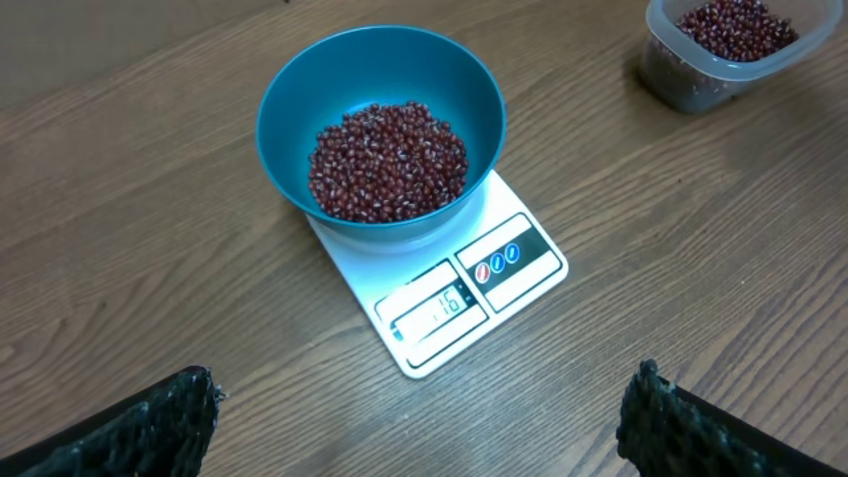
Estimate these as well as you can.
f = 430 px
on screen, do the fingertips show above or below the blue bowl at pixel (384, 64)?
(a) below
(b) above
a
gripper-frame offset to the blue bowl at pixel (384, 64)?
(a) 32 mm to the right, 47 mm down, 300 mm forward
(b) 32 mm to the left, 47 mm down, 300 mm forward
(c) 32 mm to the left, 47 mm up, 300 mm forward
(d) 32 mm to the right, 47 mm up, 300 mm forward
c
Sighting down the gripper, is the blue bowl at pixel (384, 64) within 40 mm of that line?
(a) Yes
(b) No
b
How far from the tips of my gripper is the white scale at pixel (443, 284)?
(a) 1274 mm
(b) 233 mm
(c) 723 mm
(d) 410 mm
b
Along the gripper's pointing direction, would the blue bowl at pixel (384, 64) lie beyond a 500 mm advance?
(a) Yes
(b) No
b
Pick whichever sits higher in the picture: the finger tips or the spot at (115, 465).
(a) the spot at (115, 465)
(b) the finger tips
b
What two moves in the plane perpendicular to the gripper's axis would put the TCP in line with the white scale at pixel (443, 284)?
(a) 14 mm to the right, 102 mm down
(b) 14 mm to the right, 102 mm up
a
